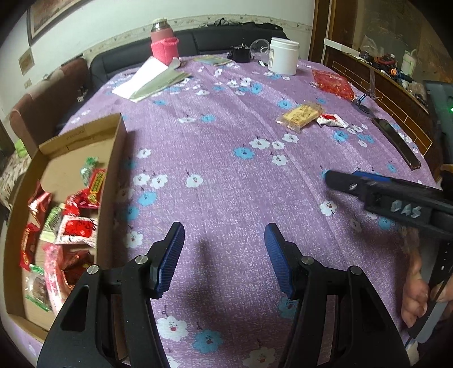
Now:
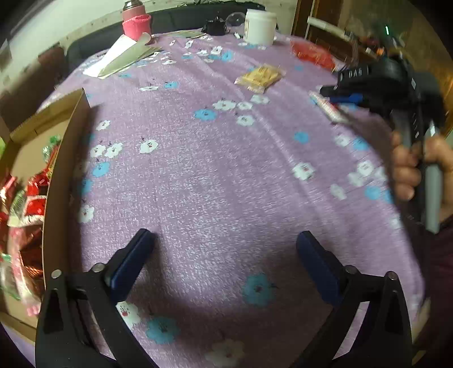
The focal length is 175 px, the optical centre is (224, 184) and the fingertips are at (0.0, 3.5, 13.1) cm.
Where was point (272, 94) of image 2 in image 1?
[302, 133]
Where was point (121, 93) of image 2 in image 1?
[158, 121]
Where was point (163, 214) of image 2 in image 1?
[212, 245]
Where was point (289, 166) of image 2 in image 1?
[317, 203]
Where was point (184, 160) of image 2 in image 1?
[229, 197]
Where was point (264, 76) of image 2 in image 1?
[303, 115]
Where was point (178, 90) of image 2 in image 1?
[215, 124]
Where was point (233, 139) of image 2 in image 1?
[270, 178]
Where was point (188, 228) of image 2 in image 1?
[235, 257]
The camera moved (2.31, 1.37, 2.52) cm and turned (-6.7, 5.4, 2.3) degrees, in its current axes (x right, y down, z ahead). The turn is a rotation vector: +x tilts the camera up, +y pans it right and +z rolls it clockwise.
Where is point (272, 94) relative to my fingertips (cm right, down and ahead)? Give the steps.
In image 1: (302, 133)
Lens distortion: too large to triangulate
Estimated depth ≈ 21.1 cm
Right of the camera ≈ 6.6 cm
Down from the camera ≈ -12.4 cm
From the fingertips = (right, down, depth) − fingertips = (6.6, -12.4, 21.1) − (0.0, 3.5, 13.1) = (6.6, -15.9, 8.0) cm
Would closing now pinch that exact spot? no
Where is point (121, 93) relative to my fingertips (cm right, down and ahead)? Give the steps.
In image 1: (158, 121)
Lens distortion: too large to triangulate
Estimated depth ≈ 20.7 cm
Right of the camera ≈ -15.9 cm
Down from the camera ≈ -14.0 cm
From the fingertips = (right, down, depth) − fingertips = (-15.9, -14.0, 20.7) − (0.0, 3.5, 13.1) = (-15.9, -17.5, 7.6) cm
Would closing now pinch that exact spot? no
